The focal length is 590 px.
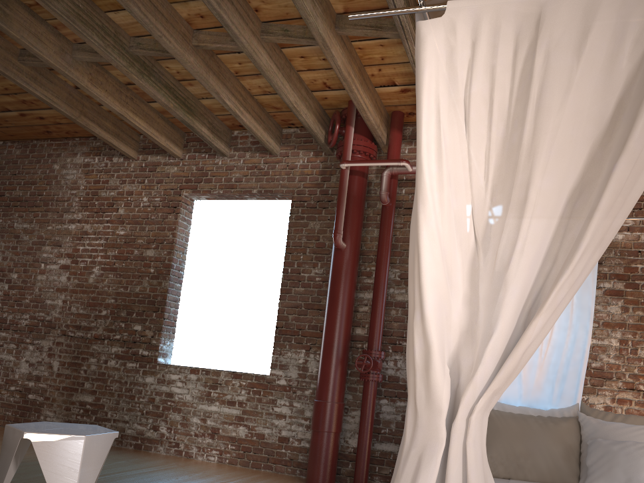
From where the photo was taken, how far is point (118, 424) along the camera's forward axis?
6.02 metres

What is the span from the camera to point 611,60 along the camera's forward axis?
1592 millimetres

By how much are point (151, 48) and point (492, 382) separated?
170 inches

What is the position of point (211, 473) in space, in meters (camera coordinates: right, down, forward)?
(-0.96, 2.01, 5.00)

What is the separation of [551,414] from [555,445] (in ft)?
1.01

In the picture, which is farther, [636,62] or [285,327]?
[285,327]

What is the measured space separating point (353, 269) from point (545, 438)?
8.09 feet

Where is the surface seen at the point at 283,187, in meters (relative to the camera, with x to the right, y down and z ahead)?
(-0.38, -0.54, 5.98)

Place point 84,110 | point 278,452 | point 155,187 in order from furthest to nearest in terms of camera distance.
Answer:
point 155,187 > point 84,110 > point 278,452

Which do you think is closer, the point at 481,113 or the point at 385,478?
the point at 481,113

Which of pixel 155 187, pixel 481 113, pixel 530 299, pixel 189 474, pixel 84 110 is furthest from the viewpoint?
pixel 155 187

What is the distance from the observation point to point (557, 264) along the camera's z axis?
1573 mm

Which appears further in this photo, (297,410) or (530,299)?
(297,410)

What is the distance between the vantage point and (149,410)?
5.94m

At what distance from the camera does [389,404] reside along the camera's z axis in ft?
16.5

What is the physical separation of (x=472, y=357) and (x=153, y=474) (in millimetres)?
3984

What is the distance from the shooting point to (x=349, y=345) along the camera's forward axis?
5.12 metres

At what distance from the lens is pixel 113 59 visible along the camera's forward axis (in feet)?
15.7

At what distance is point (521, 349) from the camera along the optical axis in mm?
1474

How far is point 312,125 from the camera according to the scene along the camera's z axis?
5390 mm

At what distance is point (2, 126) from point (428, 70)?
22.3 ft

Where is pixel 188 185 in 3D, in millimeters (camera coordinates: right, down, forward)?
(-1419, -585, 6421)

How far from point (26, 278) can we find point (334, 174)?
3854 millimetres
